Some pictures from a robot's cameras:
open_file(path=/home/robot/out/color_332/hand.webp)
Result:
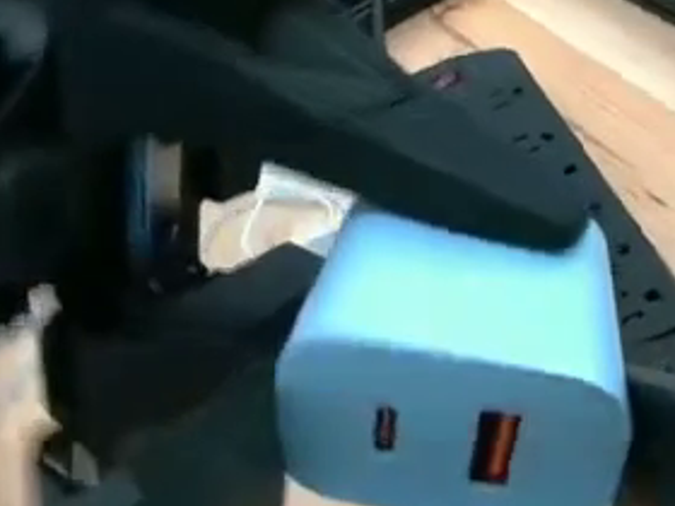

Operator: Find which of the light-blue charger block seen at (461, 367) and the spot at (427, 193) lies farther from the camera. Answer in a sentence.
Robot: For the light-blue charger block seen at (461, 367) versus the spot at (427, 193), the deeper object is the spot at (427, 193).
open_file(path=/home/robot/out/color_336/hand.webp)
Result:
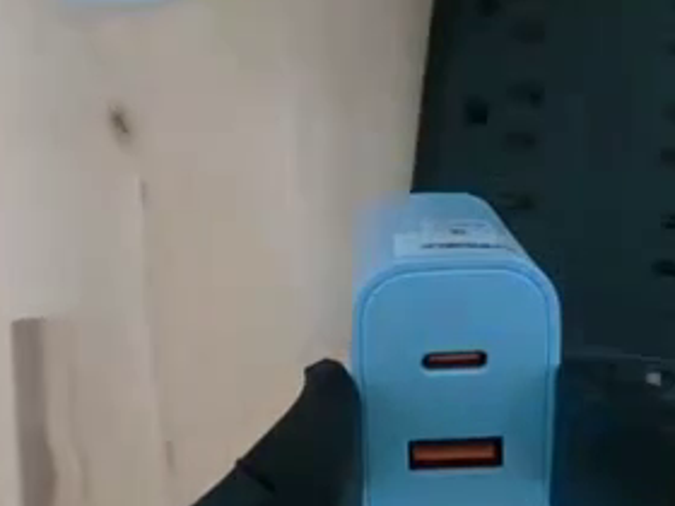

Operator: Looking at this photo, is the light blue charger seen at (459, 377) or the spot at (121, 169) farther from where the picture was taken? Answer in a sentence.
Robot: Of the light blue charger seen at (459, 377) and the spot at (121, 169), the one sitting further away is the spot at (121, 169).
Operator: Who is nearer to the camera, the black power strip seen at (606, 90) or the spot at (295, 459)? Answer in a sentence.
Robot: The black power strip seen at (606, 90) and the spot at (295, 459) differ in depth, and the closer of them is the spot at (295, 459).
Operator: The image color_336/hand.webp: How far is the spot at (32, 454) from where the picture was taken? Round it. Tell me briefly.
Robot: The scene depth at the spot at (32, 454) is 24 centimeters.
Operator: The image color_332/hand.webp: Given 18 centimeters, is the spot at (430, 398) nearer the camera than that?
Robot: Yes
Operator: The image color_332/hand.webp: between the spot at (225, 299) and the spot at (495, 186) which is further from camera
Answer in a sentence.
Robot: Of the spot at (225, 299) and the spot at (495, 186), the one with the larger depth is the spot at (225, 299).
